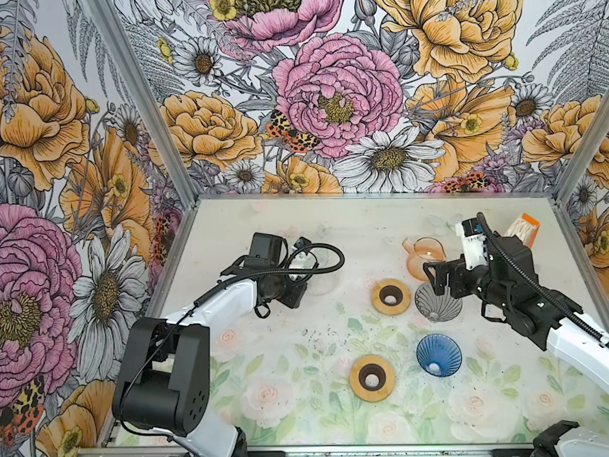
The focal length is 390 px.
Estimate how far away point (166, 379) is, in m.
0.47
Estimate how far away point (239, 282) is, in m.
0.63
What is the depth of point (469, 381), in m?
0.87
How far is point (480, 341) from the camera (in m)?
0.94
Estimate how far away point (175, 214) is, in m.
1.19
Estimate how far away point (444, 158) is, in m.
1.17
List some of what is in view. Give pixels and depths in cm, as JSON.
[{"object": "blue ribbed dripper", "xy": [439, 355], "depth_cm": 88.3}]
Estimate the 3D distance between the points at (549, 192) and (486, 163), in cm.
26.0
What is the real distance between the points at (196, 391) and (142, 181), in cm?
73.3
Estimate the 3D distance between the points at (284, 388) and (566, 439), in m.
0.55
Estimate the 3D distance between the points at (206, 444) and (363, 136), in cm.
82.9
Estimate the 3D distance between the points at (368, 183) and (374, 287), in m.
0.38
